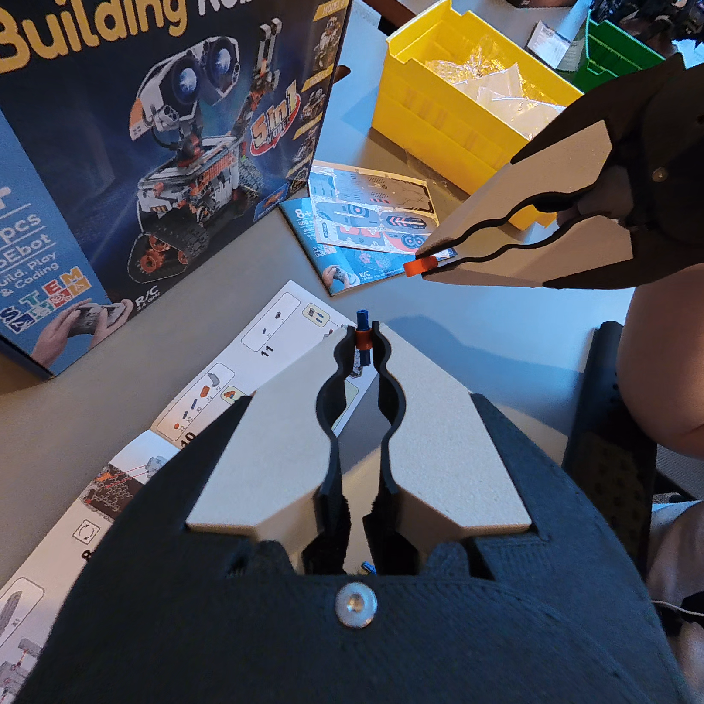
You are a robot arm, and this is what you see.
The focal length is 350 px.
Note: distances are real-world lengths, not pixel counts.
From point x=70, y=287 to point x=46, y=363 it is 0.07 m.
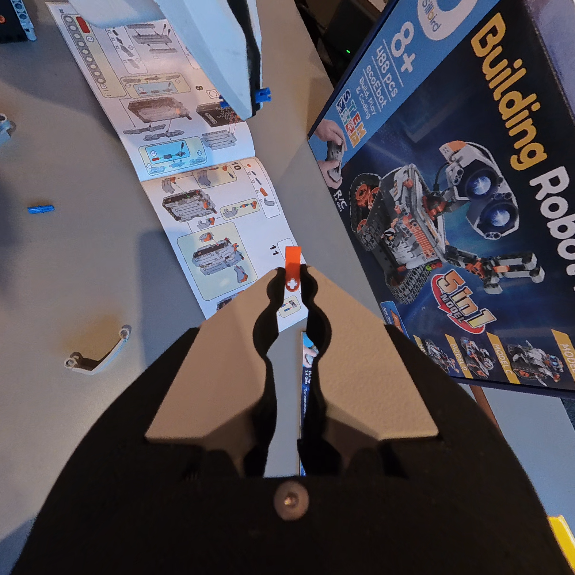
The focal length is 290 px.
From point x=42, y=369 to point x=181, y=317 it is 0.11 m.
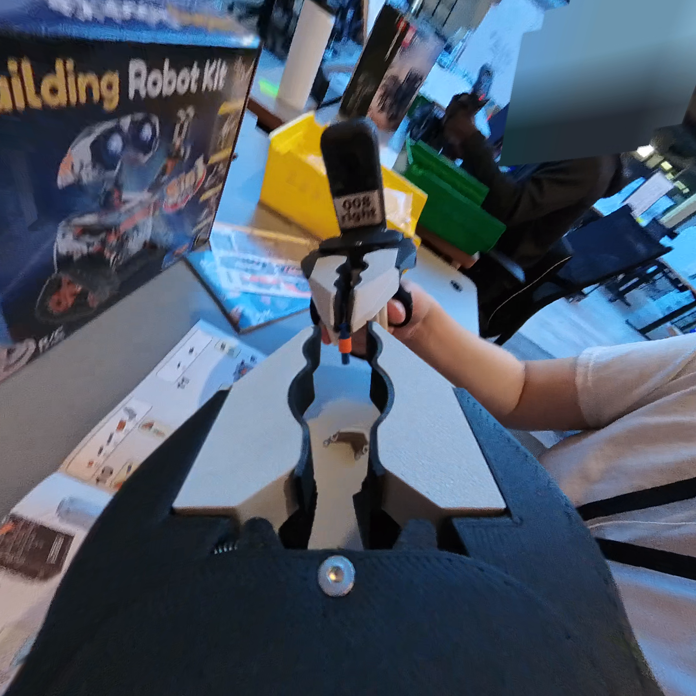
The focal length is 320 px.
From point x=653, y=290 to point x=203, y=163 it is 6.86 m.
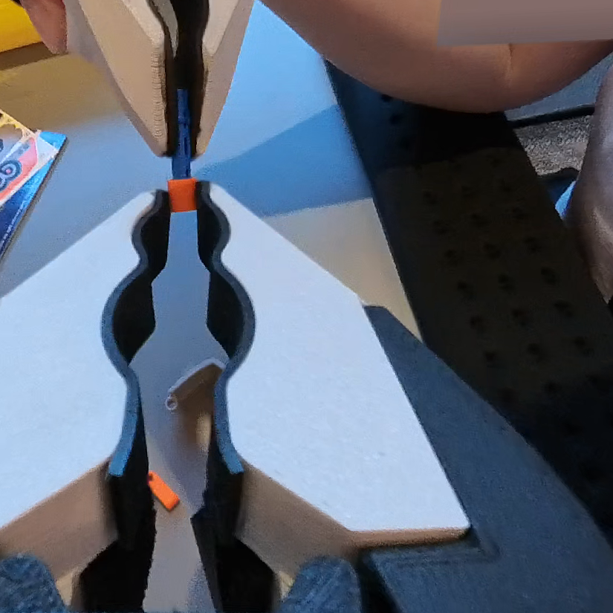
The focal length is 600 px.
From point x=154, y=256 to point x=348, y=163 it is 0.34 m.
